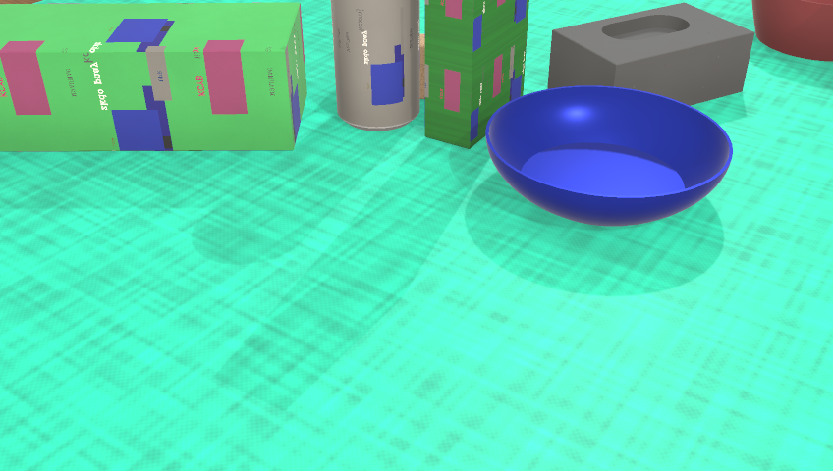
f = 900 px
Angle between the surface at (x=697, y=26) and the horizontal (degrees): 0
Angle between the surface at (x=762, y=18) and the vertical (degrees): 16
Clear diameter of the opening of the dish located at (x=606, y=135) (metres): 0.127
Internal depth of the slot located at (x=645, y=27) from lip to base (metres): 0.009
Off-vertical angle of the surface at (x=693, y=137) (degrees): 32
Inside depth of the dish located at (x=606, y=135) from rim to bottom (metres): 0.028
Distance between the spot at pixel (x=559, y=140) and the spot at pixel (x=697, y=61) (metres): 0.115
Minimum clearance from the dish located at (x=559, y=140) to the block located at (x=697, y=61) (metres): 0.011
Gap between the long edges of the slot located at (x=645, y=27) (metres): 0.032
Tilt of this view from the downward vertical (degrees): 57
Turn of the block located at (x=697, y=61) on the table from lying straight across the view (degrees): 28
